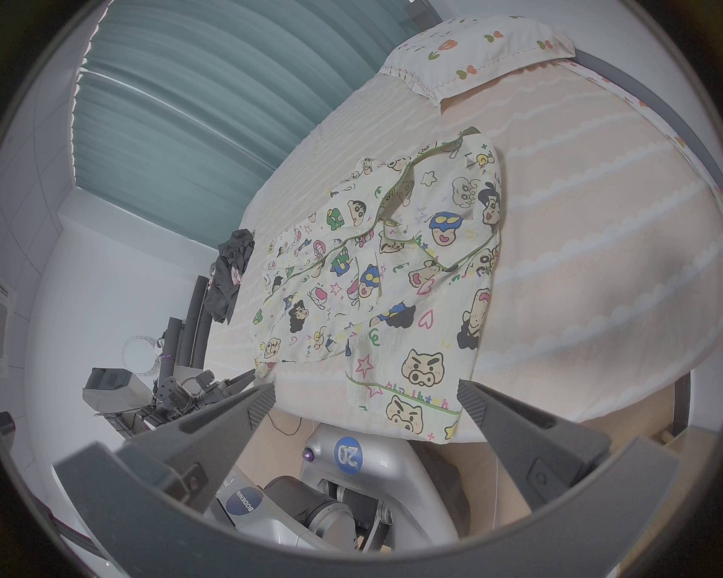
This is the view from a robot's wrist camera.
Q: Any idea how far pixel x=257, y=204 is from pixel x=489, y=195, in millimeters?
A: about 1438 millimeters
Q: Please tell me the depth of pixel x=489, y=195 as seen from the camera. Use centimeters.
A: about 16.7 centimeters
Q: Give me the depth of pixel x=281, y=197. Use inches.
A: about 32.1 inches
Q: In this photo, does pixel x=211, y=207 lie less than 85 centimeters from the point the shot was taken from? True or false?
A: false
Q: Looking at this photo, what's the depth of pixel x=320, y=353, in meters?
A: about 0.311 meters
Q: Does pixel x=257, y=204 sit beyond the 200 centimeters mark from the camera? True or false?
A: false
